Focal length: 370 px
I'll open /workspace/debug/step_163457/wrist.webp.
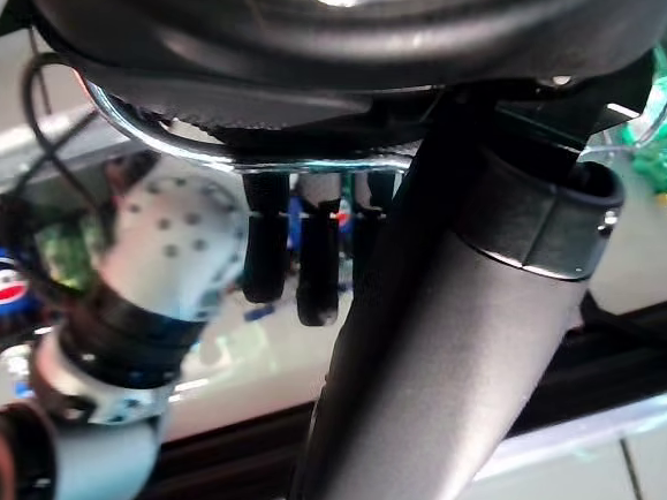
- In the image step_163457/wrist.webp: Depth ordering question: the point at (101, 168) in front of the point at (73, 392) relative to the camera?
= No
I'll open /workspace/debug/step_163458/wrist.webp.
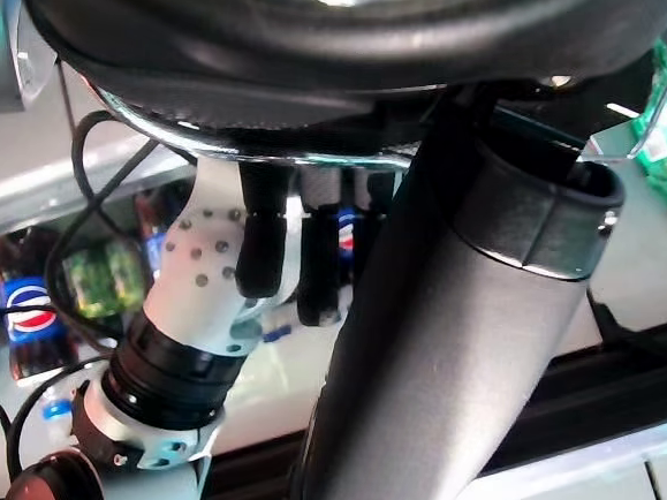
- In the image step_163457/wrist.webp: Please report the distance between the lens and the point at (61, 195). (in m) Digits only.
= 0.474
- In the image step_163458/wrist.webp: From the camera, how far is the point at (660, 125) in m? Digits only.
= 0.391
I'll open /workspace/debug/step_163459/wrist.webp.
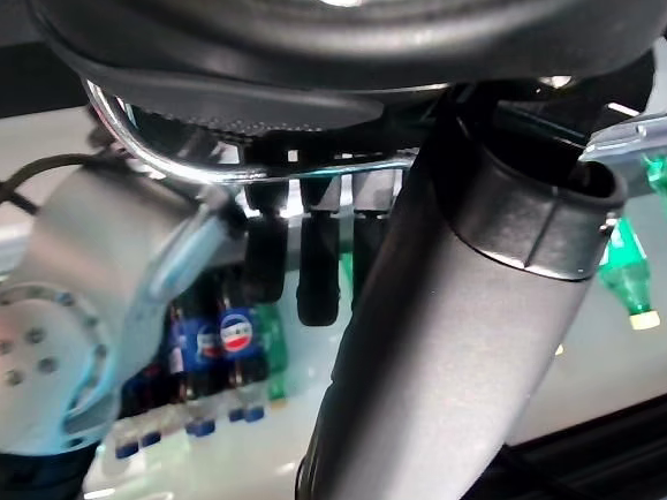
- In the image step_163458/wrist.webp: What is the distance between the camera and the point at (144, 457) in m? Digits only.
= 0.213
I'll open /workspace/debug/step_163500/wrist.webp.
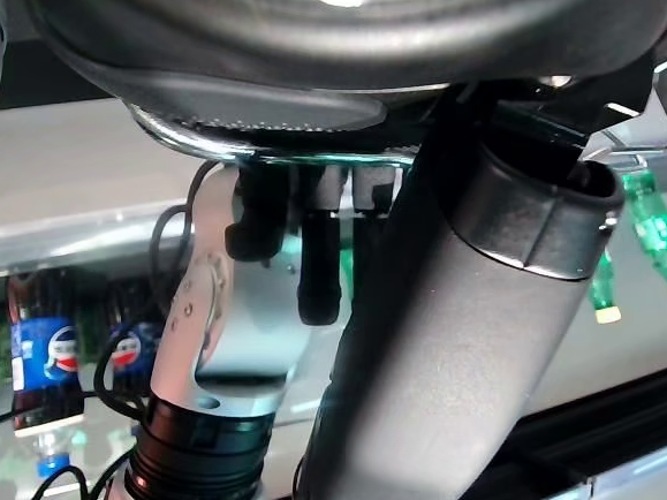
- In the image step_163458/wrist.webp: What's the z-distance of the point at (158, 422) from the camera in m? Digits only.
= 0.215
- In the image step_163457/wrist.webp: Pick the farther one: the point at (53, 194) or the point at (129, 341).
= point at (53, 194)
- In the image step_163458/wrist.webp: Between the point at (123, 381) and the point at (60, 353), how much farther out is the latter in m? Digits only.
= 0.252
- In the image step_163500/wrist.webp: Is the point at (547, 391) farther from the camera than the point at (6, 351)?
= Yes
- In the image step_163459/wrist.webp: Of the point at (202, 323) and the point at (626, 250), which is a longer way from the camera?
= point at (202, 323)
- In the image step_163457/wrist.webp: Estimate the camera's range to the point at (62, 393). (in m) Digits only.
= 0.209
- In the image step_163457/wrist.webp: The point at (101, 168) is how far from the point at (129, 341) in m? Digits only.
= 0.305
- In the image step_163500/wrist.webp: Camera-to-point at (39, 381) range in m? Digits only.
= 0.433
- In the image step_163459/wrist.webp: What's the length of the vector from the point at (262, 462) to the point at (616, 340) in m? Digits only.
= 0.658
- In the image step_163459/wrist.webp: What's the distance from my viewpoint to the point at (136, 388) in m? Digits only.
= 0.543
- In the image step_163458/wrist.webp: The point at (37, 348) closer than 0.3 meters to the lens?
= No
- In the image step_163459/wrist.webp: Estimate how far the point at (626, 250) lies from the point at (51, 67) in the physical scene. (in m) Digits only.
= 0.894
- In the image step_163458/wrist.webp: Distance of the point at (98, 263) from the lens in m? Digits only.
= 0.512
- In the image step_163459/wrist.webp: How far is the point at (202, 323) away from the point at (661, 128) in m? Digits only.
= 0.700
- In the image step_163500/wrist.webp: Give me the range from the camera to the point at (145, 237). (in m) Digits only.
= 0.455
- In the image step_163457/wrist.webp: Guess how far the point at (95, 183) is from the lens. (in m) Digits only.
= 0.465
